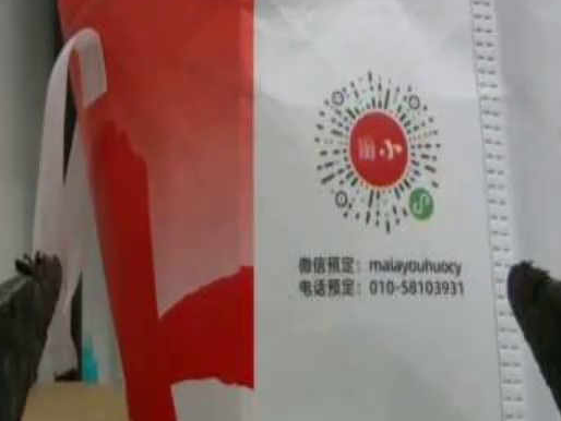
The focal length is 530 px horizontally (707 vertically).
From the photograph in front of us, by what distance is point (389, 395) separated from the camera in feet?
0.62

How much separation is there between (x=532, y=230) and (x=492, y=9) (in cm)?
6.8

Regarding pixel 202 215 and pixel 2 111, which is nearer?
pixel 202 215

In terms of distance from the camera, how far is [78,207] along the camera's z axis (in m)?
0.26

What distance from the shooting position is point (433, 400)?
18.9cm

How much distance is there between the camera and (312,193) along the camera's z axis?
198 millimetres

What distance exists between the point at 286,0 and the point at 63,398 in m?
0.65

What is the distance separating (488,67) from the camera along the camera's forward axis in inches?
8.49

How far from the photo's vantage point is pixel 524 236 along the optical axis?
0.20 metres

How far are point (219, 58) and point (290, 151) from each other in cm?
4.0

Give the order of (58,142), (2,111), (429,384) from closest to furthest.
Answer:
(429,384)
(58,142)
(2,111)

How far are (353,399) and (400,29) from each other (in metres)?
0.11

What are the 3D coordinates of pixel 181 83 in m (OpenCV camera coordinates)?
(-0.040, -0.039, 0.218)

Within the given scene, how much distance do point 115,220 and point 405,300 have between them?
0.13 metres

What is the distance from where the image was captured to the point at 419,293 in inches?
7.65

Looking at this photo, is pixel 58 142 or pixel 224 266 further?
pixel 58 142

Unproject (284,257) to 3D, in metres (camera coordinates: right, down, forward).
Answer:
(0.001, 0.013, 0.194)

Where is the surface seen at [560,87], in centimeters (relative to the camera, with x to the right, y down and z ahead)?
(10.5, -3.4, 21.2)

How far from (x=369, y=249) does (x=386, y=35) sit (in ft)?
0.21

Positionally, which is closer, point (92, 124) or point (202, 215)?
point (202, 215)

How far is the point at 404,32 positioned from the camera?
0.22 m

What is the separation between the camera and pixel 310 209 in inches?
7.75

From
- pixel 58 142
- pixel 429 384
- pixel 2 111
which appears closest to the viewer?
pixel 429 384
